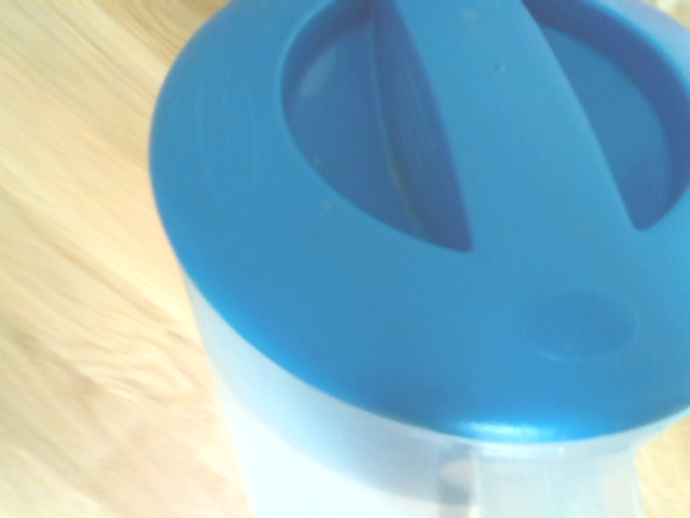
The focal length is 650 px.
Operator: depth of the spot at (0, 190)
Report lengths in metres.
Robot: Maybe 0.350 m.
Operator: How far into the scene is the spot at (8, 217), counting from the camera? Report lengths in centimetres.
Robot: About 35.2 cm from the camera.
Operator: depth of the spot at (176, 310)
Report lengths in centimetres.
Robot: About 37.0 cm from the camera.
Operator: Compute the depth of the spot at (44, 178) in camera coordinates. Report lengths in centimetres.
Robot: It's about 35.3 cm away.
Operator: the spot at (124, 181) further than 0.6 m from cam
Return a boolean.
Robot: false
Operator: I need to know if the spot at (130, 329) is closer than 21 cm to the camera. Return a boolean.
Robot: false
